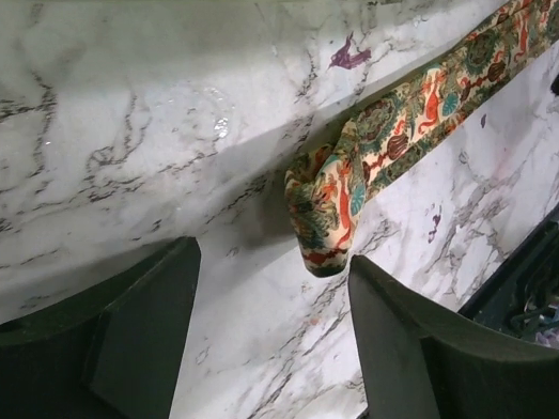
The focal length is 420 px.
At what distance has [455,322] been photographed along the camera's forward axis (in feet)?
0.289

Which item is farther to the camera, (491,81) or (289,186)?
(491,81)

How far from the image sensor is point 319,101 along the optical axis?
0.182 meters

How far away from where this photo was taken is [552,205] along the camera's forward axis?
429mm

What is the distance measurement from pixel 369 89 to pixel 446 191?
107mm

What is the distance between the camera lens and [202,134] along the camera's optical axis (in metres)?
0.149

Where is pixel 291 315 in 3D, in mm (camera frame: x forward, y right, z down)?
(199, 6, 51)

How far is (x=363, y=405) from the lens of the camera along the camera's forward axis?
0.261 m

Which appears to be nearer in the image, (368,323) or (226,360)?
(368,323)

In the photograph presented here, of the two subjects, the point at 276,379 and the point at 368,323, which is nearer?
the point at 368,323

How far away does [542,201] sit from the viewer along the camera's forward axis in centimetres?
40.6

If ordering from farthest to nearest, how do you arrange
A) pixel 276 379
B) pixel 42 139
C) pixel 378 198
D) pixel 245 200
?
pixel 378 198 → pixel 276 379 → pixel 245 200 → pixel 42 139

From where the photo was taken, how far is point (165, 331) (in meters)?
0.117

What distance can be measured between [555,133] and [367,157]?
299mm

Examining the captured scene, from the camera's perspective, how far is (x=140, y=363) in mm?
100

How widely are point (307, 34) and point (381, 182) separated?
8.0 centimetres

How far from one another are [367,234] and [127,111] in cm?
14.1

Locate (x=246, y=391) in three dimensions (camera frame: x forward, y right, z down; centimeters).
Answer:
(18.9, -1.5, 8.3)

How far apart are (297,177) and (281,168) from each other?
2.6 cm

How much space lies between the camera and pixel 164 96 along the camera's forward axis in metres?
0.136

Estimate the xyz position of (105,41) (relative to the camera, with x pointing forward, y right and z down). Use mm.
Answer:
(121, -51, -49)

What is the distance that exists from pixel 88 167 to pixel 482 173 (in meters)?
0.272

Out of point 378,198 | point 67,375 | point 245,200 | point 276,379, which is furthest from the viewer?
point 378,198
